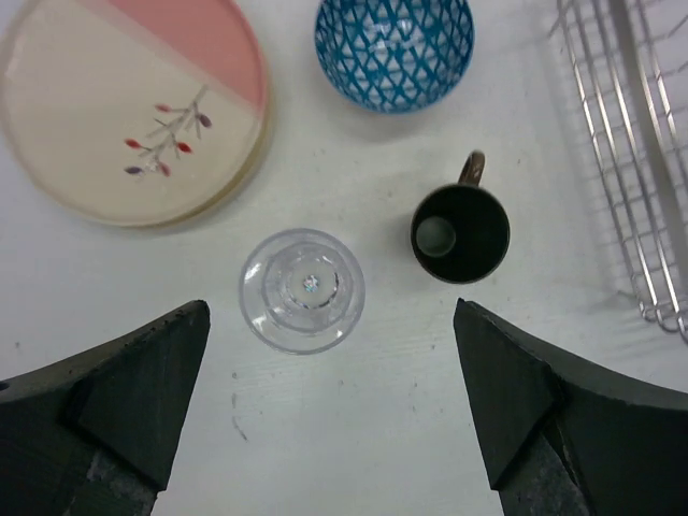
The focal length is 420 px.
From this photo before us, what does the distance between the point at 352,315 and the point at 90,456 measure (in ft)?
0.952

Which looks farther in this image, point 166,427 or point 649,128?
point 649,128

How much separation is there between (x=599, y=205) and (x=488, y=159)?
4.20 inches

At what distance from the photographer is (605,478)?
67 mm

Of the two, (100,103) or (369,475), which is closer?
(100,103)

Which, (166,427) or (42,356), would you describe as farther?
(42,356)

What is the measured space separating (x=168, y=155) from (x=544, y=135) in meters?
0.316

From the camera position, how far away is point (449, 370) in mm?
369

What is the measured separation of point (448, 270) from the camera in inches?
12.72

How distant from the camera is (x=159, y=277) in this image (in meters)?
0.366

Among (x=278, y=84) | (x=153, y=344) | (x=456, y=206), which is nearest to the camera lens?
(x=153, y=344)

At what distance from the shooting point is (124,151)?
0.325 meters

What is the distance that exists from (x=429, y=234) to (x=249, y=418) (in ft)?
0.741

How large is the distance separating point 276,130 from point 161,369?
290 millimetres

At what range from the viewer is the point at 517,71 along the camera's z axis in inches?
14.34

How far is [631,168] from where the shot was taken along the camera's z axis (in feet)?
1.204

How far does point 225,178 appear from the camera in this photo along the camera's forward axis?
326 millimetres

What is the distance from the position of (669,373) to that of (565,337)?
3.94 inches

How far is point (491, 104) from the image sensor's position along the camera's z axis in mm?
365

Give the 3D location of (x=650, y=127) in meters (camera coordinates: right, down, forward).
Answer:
(0.266, -0.119, 0.367)

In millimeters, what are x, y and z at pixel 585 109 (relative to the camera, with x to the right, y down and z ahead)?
(206, -134, 364)

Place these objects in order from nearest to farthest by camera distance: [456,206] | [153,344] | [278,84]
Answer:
[153,344] < [456,206] < [278,84]

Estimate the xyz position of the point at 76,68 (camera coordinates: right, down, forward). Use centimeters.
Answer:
(-21.5, -15.2, 32.5)
